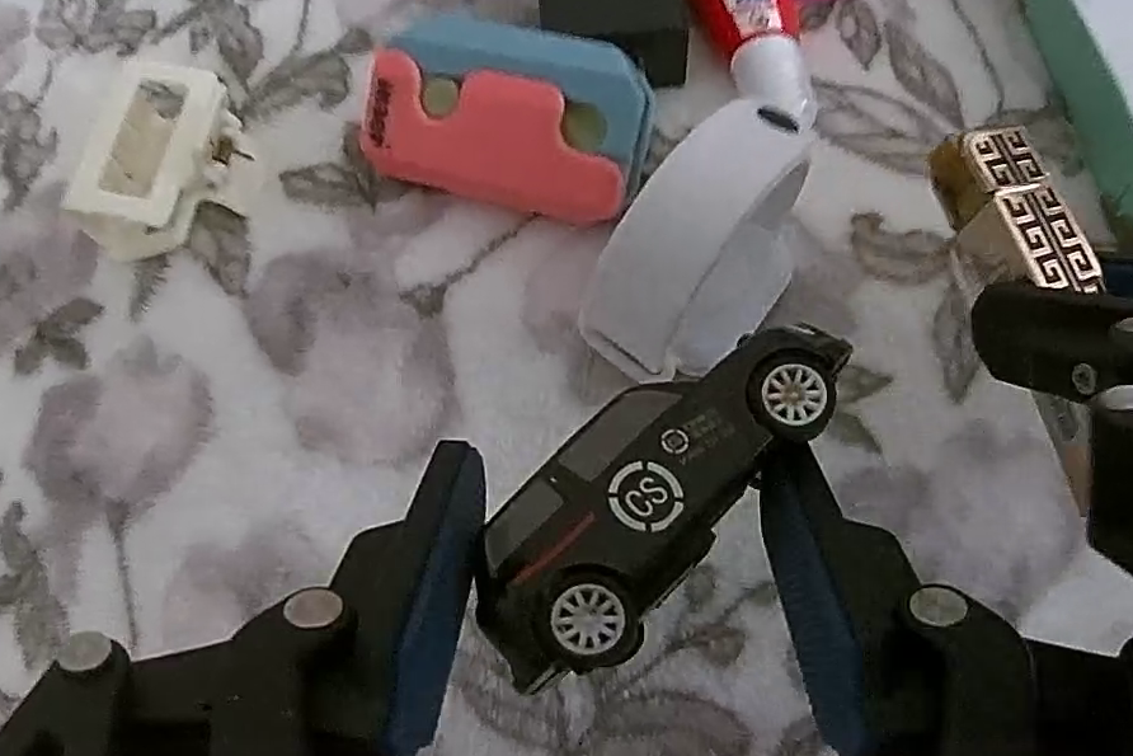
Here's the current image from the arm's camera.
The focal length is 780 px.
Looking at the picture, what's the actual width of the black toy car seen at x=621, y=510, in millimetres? 26mm
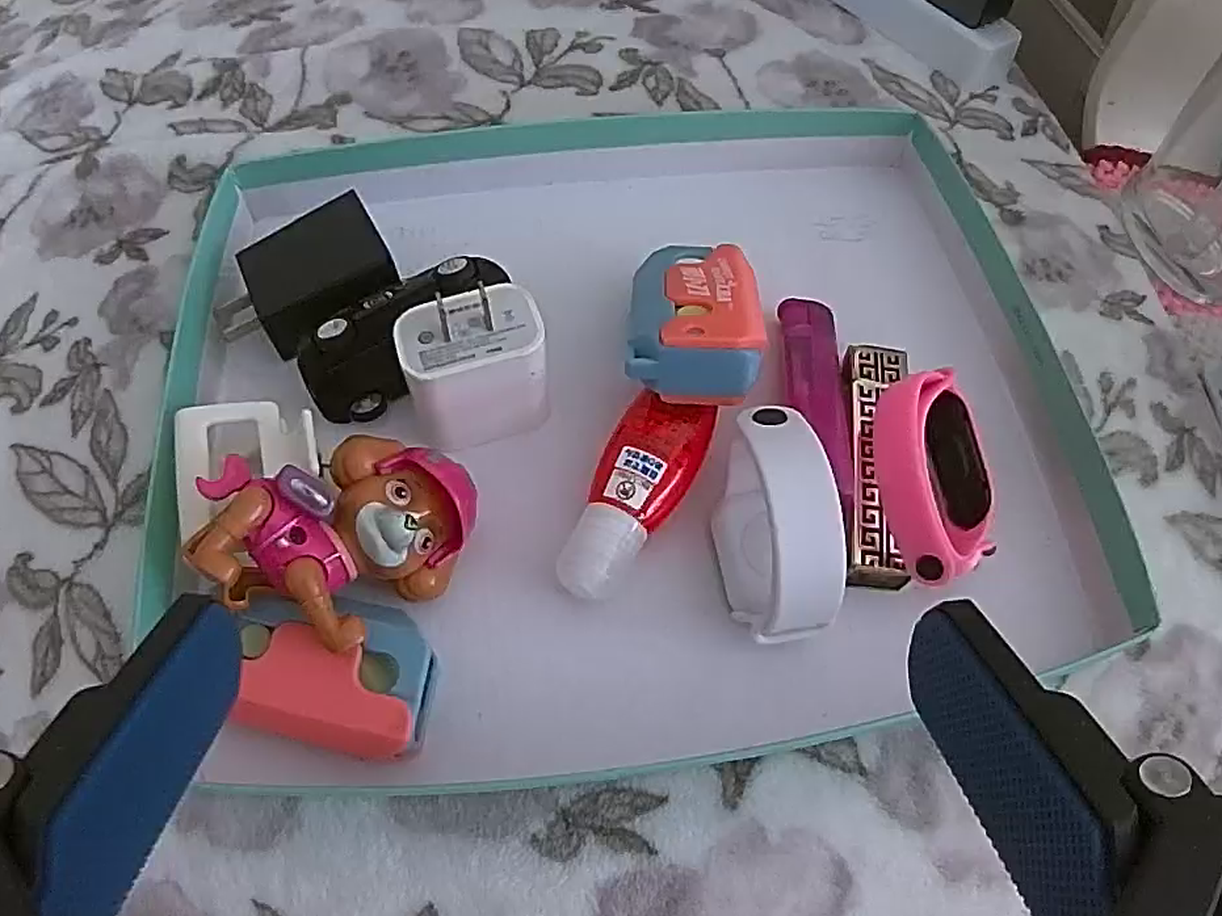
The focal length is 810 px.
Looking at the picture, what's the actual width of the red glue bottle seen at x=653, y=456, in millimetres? 24mm
